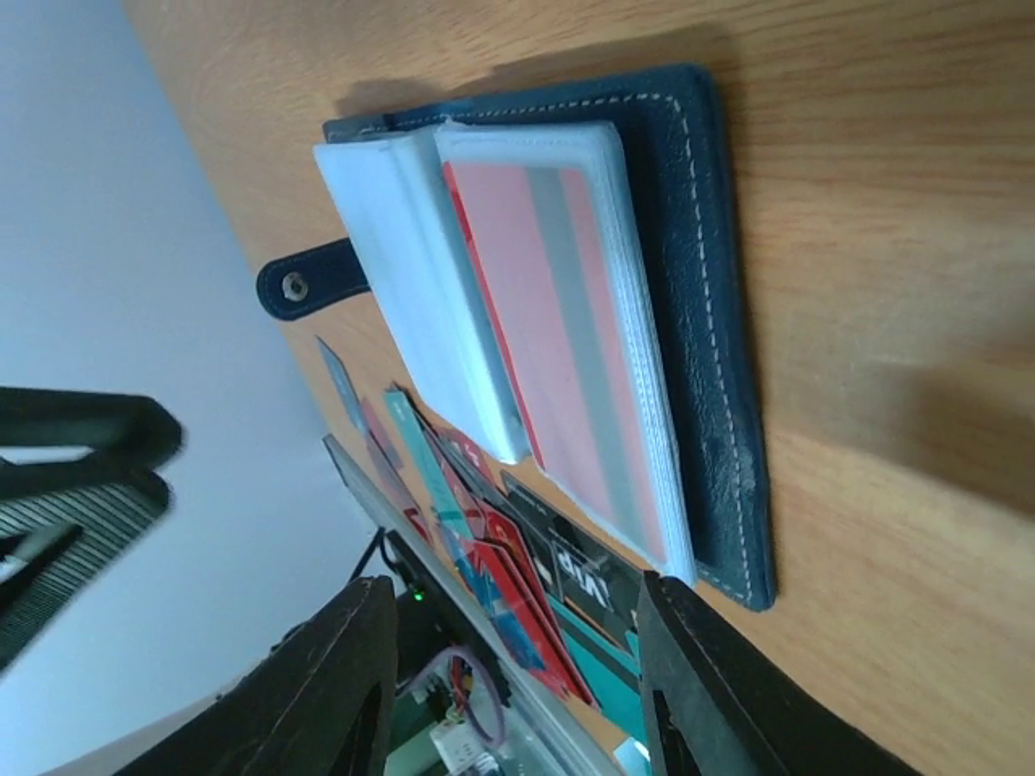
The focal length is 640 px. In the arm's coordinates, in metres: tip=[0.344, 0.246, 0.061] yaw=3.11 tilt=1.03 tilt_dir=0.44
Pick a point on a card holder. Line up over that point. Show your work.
Card holder: at (667, 112)
Spot straight below the gripper: (733, 466)
Gap right in the picture ~ -0.027 m
Gap up in the picture ~ 0.055 m
Picture right, in the arm's axes = (cos(yaw), sin(yaw)) = (cos(3.11), sin(3.11)) = (-1.000, 0.032)
Picture up, in the arm's axes = (-sin(yaw), cos(yaw)) = (-0.032, -1.000)
Move = gap right * picture right + gap up * picture up = -0.027 * (-1.000, 0.032) + 0.055 * (-0.032, -1.000) = (0.025, -0.056) m
Target = tip + move = (0.344, 0.246) + (0.025, -0.056) = (0.369, 0.190) m
Distance to move = sqrt(0.025**2 + (-0.056)**2) = 0.061 m
Already lined up (within 0.02 m)? 0.061 >= 0.02, so no
